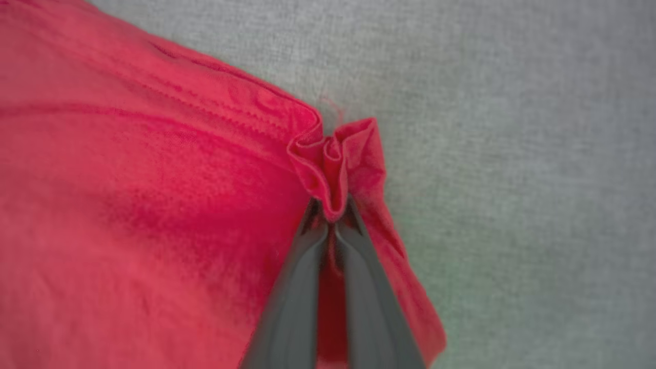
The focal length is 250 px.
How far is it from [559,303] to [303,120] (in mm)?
141

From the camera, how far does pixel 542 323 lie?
0.11 m

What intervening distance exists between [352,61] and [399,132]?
0.04 meters

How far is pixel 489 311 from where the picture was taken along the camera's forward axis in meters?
0.11

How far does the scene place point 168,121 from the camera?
10.6 centimetres

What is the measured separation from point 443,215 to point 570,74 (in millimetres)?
85

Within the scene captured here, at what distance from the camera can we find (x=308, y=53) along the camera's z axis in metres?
0.11

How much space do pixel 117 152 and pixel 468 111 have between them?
0.503 ft

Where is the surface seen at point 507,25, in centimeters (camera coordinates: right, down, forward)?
(7.8, -6.8, 10.5)

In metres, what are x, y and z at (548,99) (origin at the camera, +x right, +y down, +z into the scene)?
(0.096, -0.036, 0.105)

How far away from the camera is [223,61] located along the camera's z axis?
0.11 meters

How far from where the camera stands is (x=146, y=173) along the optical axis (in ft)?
0.36

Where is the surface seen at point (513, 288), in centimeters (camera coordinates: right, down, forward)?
(8.2, 4.7, 10.7)

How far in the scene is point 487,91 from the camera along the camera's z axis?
0.10m

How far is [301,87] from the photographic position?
0.11m

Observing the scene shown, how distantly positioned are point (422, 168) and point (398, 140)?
1.5 cm

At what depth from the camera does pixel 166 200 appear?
106 mm
